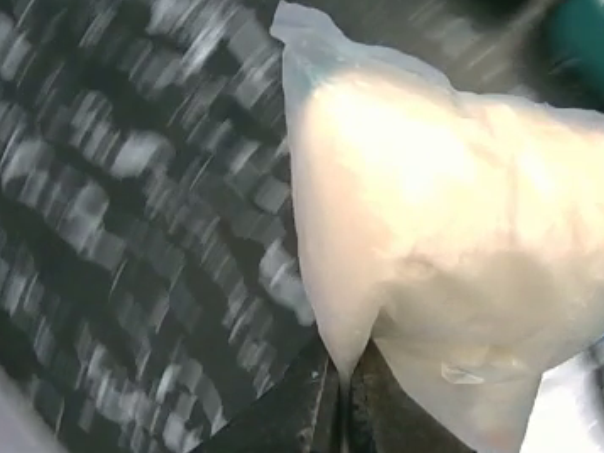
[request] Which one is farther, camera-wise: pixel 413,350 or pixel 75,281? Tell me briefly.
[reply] Farther: pixel 75,281
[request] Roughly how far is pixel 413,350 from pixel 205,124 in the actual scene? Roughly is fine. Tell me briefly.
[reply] 320 millimeters
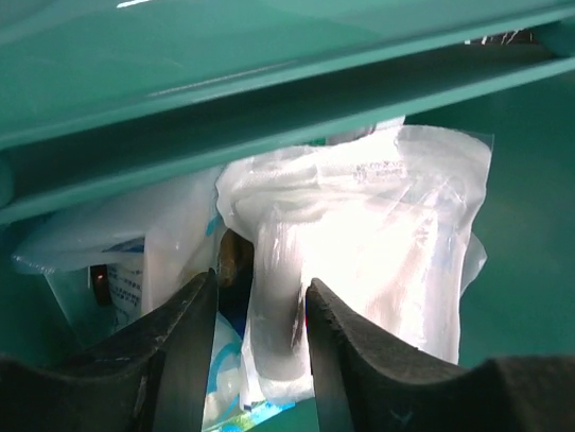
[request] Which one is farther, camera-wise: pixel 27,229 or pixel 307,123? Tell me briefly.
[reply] Farther: pixel 27,229
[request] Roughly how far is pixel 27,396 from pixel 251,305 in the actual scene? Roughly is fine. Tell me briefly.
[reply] 108 millimeters
